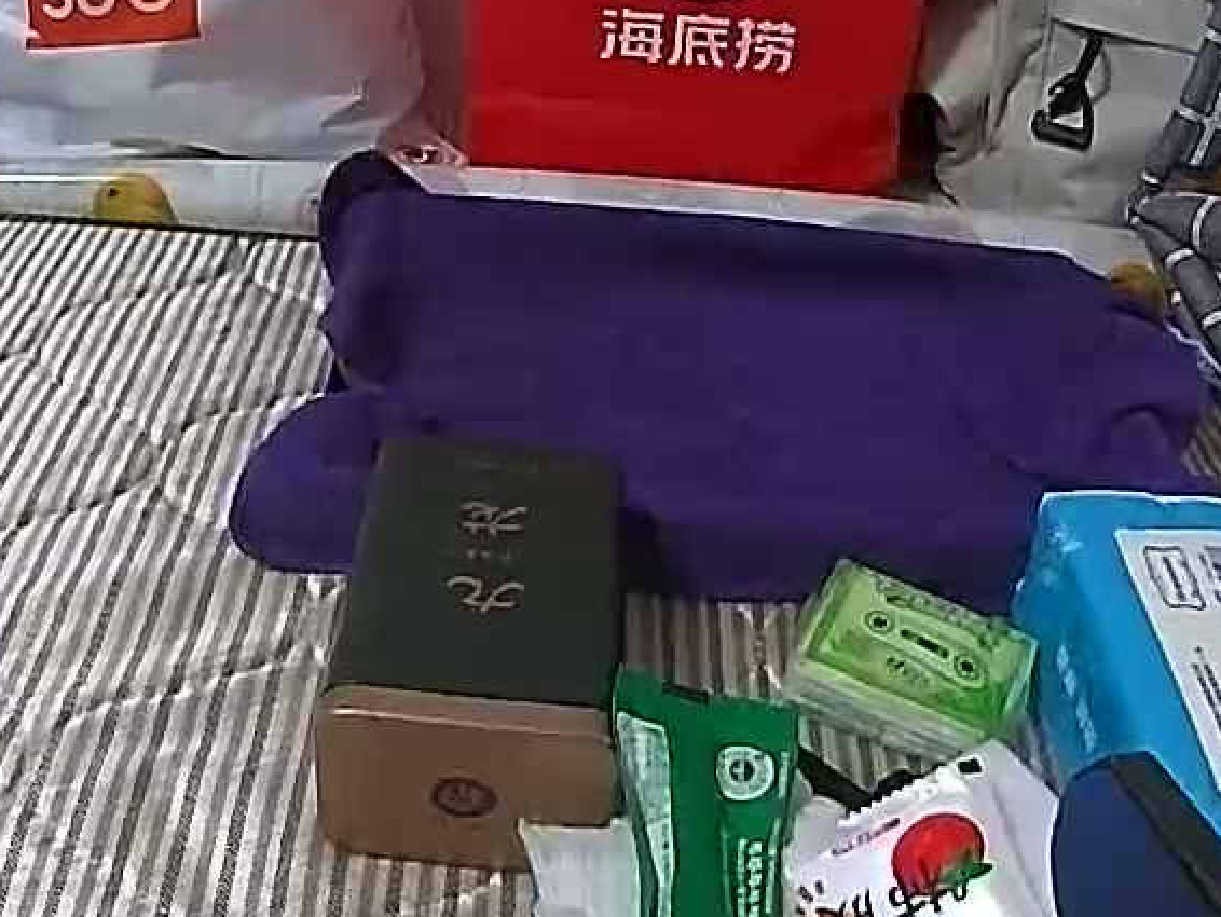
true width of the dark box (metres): 0.08
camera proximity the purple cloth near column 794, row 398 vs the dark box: dark box
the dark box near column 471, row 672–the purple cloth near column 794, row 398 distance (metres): 0.25
